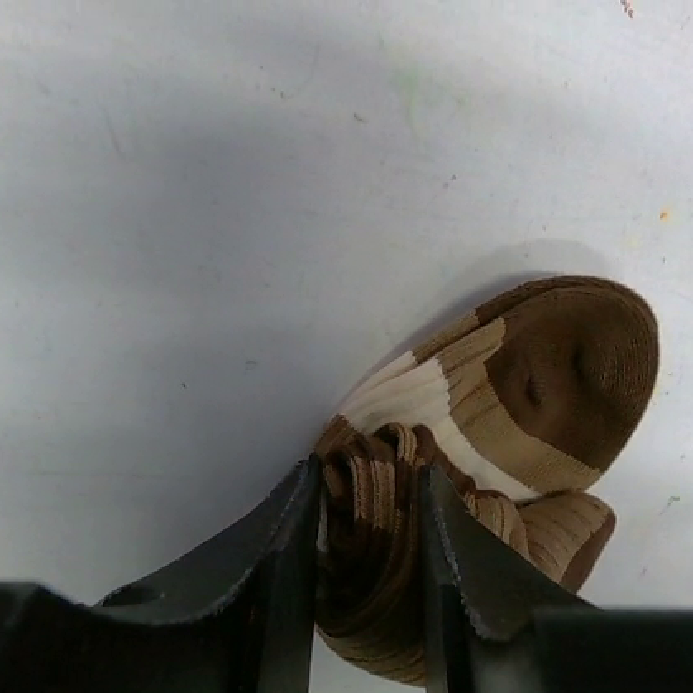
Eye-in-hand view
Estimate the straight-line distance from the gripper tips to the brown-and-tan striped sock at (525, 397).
47 millimetres.

